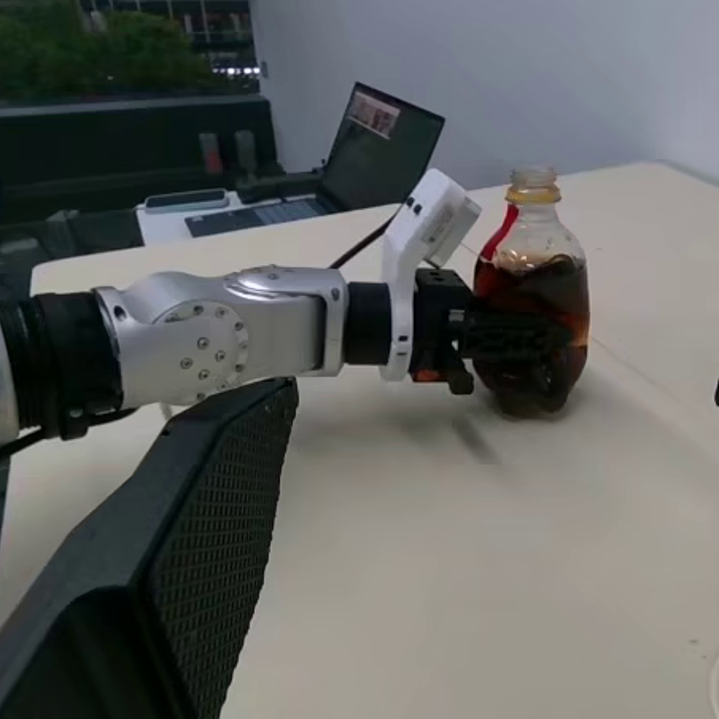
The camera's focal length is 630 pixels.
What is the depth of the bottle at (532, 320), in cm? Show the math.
Physical span ≈ 15.6 cm
Edges: (532, 167), (532, 415)
Apparent span = 415 - 167 = 248 px
Depth = focal length * physical span / apparent span = 630 * 15.6 / 248 = 39.6 cm
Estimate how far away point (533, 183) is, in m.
0.37
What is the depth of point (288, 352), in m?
0.34
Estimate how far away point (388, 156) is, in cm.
96.8
